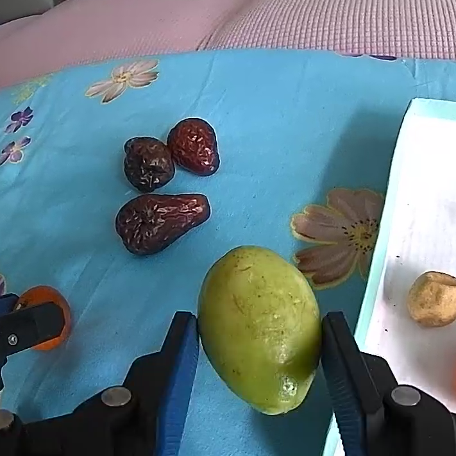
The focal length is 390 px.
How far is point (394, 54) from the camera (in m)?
0.362
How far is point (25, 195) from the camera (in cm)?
29.1
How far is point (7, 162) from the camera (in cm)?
33.3
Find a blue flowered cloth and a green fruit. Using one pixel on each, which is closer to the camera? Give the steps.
Blue flowered cloth: pixel (16, 204), depth ≈ 28.5 cm
Green fruit: pixel (258, 317), depth ≈ 10.4 cm
Depths: 10.4 < 28.5
Answer: green fruit
